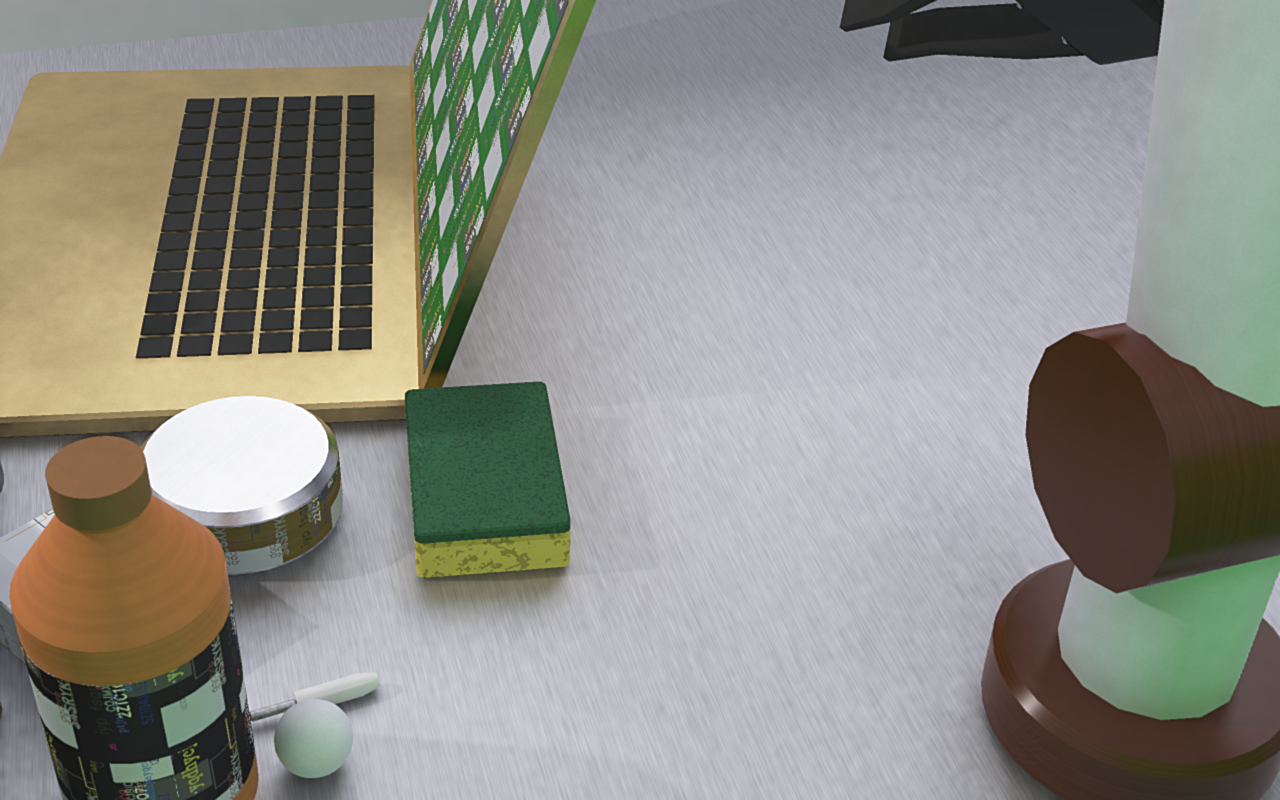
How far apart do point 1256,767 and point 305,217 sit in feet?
1.813

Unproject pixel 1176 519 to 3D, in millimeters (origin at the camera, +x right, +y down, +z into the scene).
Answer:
(167, 37, 516)

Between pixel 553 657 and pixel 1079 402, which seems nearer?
pixel 1079 402

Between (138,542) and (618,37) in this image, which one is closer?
(138,542)

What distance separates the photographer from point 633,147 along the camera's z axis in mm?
996

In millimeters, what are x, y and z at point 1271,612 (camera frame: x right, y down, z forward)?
(266, 89, 699)

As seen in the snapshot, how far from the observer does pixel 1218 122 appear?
490mm

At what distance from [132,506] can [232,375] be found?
0.913ft

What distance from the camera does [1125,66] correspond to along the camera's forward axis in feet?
3.637

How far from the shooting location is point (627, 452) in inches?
30.21

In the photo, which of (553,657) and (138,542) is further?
(553,657)

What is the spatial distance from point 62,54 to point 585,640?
61.4 centimetres

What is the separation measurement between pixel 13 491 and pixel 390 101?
37.4 centimetres

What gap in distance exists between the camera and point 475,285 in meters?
0.737

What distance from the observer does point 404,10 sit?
119.4cm

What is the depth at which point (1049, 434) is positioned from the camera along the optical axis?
0.578 metres

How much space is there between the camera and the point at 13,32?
1124 mm
